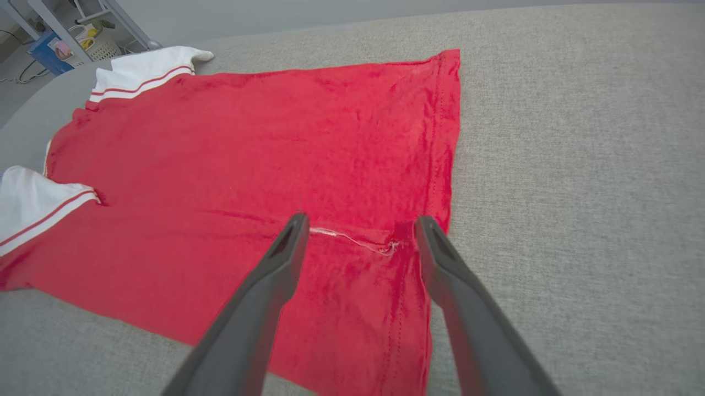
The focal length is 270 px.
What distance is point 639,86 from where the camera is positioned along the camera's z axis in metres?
0.18

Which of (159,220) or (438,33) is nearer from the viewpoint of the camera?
(159,220)

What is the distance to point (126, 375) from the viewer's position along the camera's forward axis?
17.2 cm

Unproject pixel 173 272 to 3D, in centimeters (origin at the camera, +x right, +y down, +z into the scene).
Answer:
(-12.8, 5.4, 19.2)

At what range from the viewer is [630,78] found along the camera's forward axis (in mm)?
185

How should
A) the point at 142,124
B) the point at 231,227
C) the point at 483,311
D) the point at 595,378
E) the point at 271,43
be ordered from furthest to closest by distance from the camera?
the point at 271,43, the point at 142,124, the point at 231,227, the point at 595,378, the point at 483,311

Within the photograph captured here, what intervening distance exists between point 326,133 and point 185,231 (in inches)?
5.20

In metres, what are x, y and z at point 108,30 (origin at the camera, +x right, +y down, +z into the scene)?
(-1.184, -0.813, 1.253)

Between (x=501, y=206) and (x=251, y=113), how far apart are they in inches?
8.68

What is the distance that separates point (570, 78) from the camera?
0.20 meters

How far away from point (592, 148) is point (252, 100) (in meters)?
0.27

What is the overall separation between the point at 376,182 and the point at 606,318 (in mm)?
140

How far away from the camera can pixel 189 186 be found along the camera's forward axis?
22.4 cm

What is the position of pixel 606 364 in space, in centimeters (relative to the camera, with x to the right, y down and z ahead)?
(11.8, 7.8, 11.9)

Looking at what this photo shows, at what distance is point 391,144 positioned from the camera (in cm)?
19.6

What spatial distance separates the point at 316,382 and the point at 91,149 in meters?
0.34

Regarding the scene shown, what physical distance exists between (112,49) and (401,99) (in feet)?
5.56

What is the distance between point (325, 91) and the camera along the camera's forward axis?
240mm

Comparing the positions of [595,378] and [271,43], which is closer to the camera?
[595,378]

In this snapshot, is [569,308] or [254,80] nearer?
[569,308]

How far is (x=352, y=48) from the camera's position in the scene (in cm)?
27.7

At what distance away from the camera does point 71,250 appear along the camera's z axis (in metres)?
0.22

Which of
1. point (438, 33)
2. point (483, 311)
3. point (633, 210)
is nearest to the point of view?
point (483, 311)
